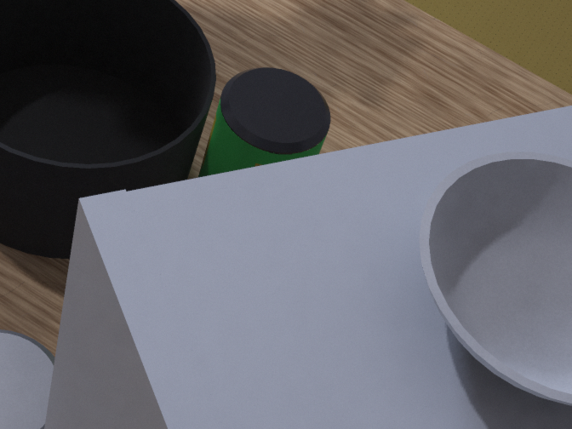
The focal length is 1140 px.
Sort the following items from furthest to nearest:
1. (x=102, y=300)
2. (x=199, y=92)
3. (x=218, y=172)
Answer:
(x=199, y=92)
(x=218, y=172)
(x=102, y=300)

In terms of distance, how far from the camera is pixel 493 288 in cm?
35.6

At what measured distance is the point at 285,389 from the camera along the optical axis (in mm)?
322

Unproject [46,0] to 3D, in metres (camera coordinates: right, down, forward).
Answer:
(-0.158, -0.141, 0.747)

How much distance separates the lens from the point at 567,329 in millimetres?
353

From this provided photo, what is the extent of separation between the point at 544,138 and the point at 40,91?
1.499 feet

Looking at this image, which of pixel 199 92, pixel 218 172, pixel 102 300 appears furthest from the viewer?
pixel 199 92

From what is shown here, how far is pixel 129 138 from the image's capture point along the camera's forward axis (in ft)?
2.53

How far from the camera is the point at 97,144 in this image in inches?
30.02

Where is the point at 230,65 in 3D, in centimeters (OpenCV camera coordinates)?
(-4.1, -11.0, 84.1)

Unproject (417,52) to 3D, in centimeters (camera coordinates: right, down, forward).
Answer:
(10.4, -12.8, 89.7)

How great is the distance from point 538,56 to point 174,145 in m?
1.57

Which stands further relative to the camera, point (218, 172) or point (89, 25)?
point (89, 25)

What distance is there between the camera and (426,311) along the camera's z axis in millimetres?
350

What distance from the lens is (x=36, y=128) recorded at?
2.488 feet

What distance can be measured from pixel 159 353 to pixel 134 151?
460mm

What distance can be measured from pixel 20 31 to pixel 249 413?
0.51 metres

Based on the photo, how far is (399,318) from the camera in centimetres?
34.5

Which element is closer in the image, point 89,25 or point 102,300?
point 102,300

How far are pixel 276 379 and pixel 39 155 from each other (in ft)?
1.51

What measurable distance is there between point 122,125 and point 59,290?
13.9 cm

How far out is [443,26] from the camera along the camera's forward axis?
923mm
